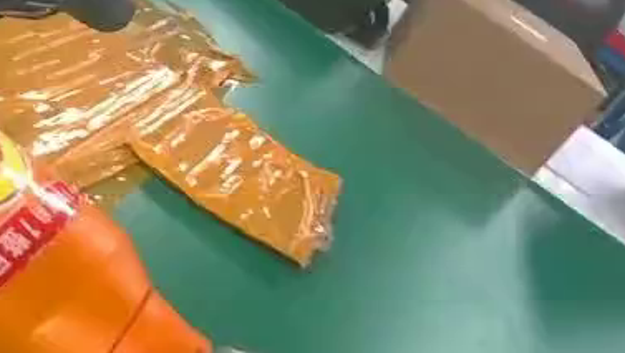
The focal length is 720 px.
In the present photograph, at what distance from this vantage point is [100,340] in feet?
0.664

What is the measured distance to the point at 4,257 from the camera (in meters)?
0.194

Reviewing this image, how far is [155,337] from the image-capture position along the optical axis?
214 millimetres

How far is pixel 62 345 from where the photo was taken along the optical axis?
0.196 m

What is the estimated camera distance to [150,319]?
0.216 meters
